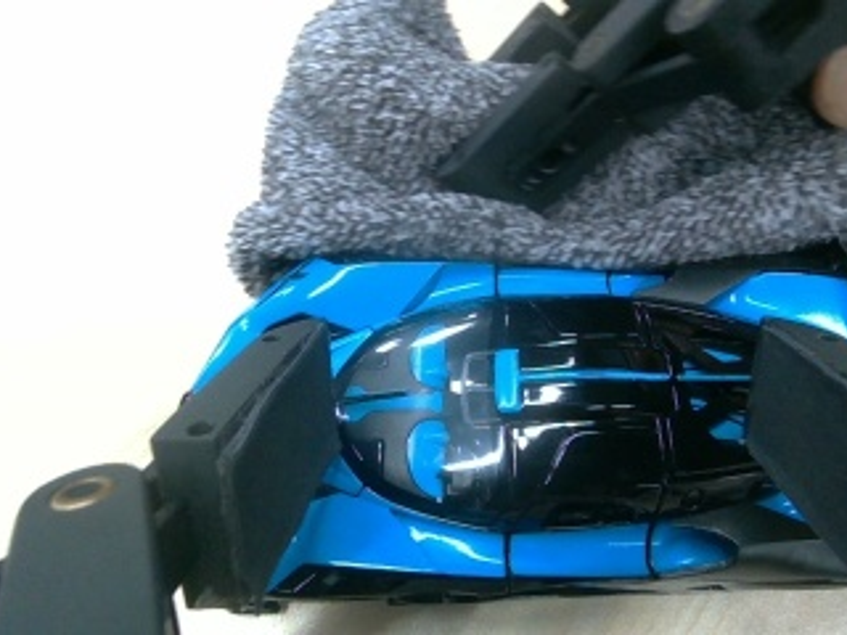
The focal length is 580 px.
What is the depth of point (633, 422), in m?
0.096
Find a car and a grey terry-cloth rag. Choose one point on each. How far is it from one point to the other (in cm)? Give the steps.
Car: pixel (543, 472), depth: about 9.5 cm
Grey terry-cloth rag: pixel (734, 183), depth: about 12.2 cm
Offset across the image: about 7.0 cm
Depth offset = 12.2 - 9.5 = 2.7 cm
Distance = sqrt(offset across the image^2 + depth offset^2) = sqrt(7.0^2 + 2.7^2) = 7.5 cm
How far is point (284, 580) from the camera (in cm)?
8.1
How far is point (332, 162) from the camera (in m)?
0.127
